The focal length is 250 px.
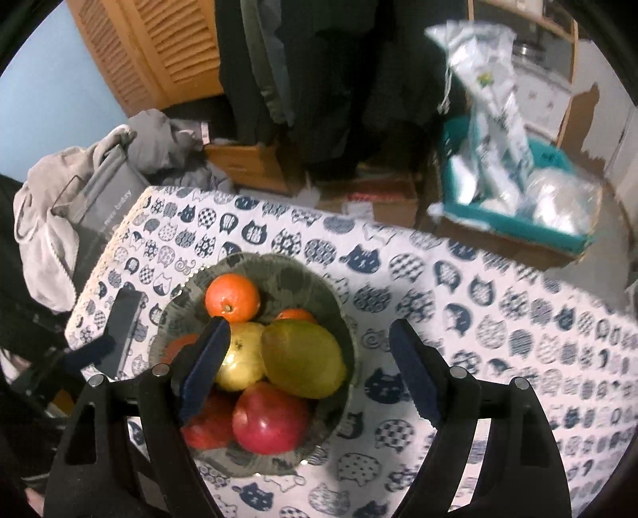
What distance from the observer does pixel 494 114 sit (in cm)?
24.7

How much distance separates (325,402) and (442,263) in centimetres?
19.0

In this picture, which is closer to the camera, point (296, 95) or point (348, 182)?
point (296, 95)

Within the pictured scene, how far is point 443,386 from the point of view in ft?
0.214

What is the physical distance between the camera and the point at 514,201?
1.036 feet

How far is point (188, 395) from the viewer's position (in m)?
0.066

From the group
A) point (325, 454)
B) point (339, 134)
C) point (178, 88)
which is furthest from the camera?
point (178, 88)

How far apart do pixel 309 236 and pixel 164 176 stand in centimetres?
63.6

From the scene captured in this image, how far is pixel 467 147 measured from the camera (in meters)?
0.368

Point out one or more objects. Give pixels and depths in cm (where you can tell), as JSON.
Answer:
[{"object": "red apple", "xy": [271, 416], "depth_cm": 16.5}, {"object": "grey bag", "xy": [92, 199]}, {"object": "orange", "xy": [232, 298], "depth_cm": 24.9}, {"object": "mango", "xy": [303, 361], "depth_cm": 17.3}, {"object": "bowl", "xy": [319, 287], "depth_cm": 25.5}]

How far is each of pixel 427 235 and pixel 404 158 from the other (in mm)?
418

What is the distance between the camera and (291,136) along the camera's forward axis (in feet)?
1.706

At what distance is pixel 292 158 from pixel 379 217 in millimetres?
349

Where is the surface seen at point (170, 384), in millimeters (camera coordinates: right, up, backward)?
(-47, -43, -66)

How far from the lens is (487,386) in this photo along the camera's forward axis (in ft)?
0.204

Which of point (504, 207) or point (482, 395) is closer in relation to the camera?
point (482, 395)

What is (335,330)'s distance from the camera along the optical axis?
22.7 centimetres

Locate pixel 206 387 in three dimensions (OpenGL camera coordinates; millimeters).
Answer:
(-39, -50, -80)
